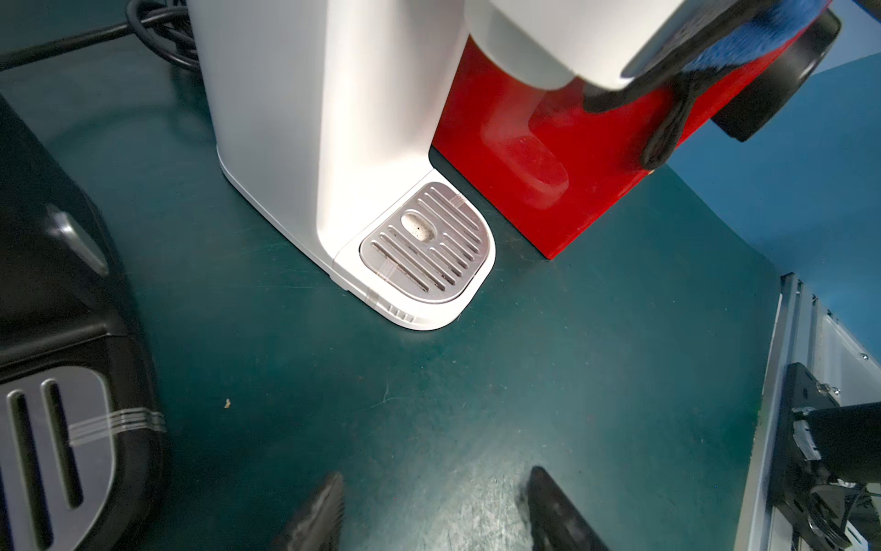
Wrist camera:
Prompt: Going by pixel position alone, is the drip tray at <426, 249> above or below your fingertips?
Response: Above.

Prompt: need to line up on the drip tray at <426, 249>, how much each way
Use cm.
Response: left 0.6, then up 1.4

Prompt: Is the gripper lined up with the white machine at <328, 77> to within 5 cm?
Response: Nope.

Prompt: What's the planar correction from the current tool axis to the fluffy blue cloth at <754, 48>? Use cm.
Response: right 13.5, then up 11.2

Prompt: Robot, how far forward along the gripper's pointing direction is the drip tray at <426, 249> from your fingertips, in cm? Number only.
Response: 13.0

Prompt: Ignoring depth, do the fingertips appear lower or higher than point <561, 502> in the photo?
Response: Higher.

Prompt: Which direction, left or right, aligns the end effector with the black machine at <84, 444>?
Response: left

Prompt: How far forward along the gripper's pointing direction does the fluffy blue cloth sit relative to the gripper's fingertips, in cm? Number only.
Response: 9.6

